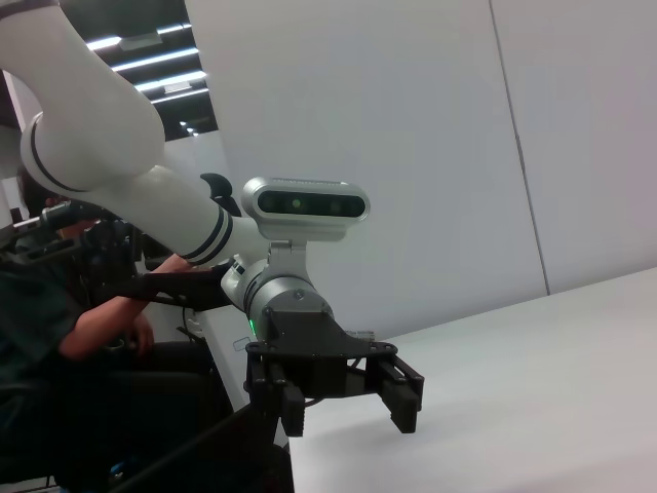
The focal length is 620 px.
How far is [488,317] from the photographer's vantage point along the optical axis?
85.6 cm

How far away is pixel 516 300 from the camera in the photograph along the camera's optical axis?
91.4 cm

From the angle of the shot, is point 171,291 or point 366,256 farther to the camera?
point 171,291

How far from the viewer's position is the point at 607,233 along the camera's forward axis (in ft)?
2.999

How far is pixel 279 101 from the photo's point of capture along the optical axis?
85.7cm

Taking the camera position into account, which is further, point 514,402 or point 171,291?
point 171,291

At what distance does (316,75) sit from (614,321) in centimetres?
49.1

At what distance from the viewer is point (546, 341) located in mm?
701

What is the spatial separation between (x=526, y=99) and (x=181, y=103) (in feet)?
13.911

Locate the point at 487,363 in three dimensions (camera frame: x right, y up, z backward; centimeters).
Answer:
(16.7, -12.4, -68.1)

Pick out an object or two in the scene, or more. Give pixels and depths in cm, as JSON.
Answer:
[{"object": "seated person", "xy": [61, 339], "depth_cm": 164.8}]

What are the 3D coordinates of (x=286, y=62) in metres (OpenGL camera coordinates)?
(-0.065, 0.255, -0.852)

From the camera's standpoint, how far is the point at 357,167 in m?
0.876

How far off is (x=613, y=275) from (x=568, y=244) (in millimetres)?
82

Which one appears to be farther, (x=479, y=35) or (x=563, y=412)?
(x=479, y=35)

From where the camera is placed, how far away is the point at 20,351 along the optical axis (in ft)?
5.314

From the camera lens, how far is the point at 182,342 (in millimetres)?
1949

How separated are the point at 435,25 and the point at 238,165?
333mm
